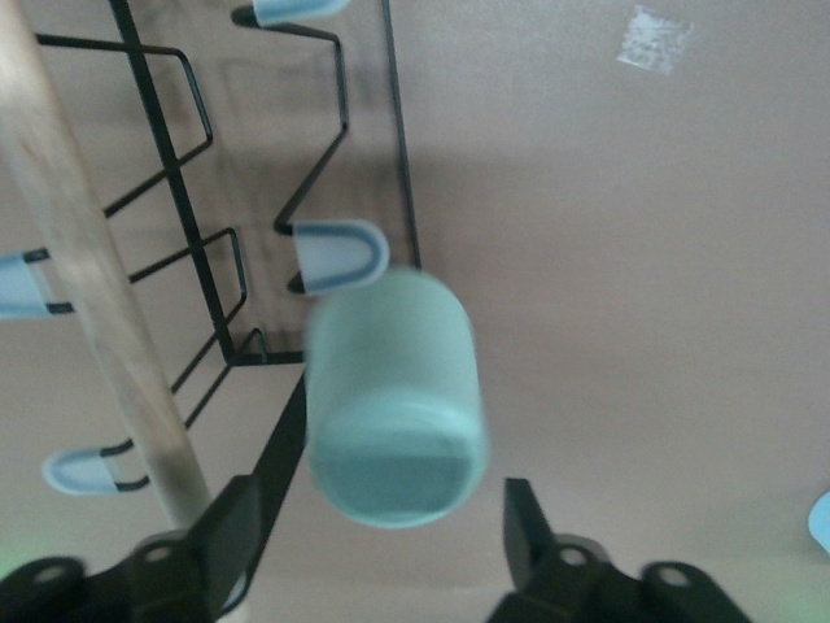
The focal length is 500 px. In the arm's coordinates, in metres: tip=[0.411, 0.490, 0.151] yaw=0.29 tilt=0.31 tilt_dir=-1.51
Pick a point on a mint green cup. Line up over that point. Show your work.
Mint green cup: at (392, 396)
Where the gripper would land: (389, 472)
Error right in the picture ~ 0.001 m
Error up in the picture ~ 0.029 m
Picture right, in the arm's axes = (cos(yaw), sin(yaw)) = (cos(0.29), sin(0.29)) = (0.958, 0.286)
Picture up, in the arm's axes = (-sin(yaw), cos(yaw)) = (-0.286, 0.958)
Move = error right * picture right + error up * picture up = 0.001 * (0.958, 0.286) + 0.029 * (-0.286, 0.958) = (-0.007, 0.028) m
New position = tip + move = (0.411, 0.490) + (-0.007, 0.028) = (0.404, 0.518) m
Length of the move = sqrt((-0.007)**2 + 0.028**2) = 0.029 m
Lined up before moving (within 0.02 m)? 0.029 >= 0.02, so no
